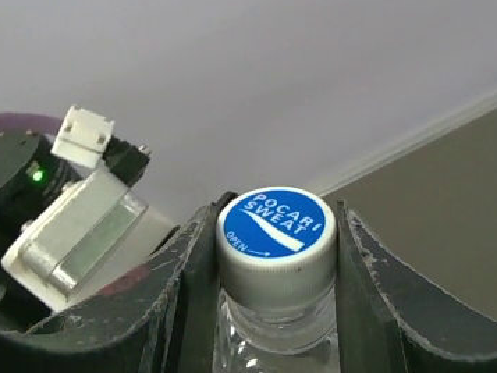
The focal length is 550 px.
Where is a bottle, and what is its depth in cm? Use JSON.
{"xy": [276, 355], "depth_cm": 14.6}
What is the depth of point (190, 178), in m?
0.805
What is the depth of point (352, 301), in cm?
8.6
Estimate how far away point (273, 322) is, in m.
0.130
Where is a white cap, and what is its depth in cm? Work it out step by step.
Pixel: (276, 233)
Edges: (276, 187), (276, 312)
Apparent size = 312 - 187 = 125 px
Real size ≈ 3.1 cm
Depth = focal length × real size / apparent size = 550 × 3.1 / 125 = 13.6 cm
